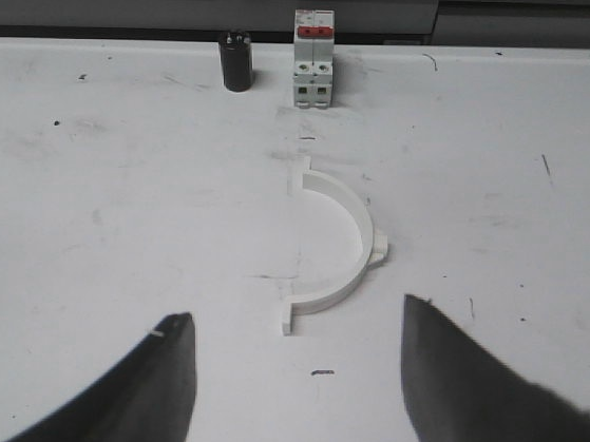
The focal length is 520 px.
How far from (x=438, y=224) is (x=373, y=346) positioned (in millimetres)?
119

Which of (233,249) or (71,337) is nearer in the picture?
(71,337)

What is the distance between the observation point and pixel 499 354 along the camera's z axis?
1.185 ft

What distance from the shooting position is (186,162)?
1.502 ft

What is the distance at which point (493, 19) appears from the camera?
0.522m

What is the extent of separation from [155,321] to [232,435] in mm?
97

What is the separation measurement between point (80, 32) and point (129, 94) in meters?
0.117

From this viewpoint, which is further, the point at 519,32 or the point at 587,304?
the point at 519,32

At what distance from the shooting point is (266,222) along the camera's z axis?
42.4cm

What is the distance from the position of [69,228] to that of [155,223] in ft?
0.223

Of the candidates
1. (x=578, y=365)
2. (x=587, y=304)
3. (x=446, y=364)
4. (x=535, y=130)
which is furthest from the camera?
(x=535, y=130)

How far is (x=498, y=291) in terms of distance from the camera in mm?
388

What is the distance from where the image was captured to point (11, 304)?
0.382 m

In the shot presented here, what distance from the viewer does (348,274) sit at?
0.377 m

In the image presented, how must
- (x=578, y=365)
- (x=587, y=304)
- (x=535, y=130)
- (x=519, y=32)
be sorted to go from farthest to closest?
(x=519, y=32), (x=535, y=130), (x=587, y=304), (x=578, y=365)

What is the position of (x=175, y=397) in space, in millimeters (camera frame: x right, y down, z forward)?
(-22, 32, 96)

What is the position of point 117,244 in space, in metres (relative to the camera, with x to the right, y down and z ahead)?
(-0.140, 0.018, 0.411)

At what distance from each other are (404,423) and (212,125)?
0.301 m

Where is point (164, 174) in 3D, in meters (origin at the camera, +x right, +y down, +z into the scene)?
(-0.114, -0.040, 0.451)

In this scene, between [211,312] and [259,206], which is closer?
[211,312]

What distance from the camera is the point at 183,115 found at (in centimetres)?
49.0

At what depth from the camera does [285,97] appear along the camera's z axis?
0.503m

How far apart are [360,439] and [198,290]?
152 millimetres
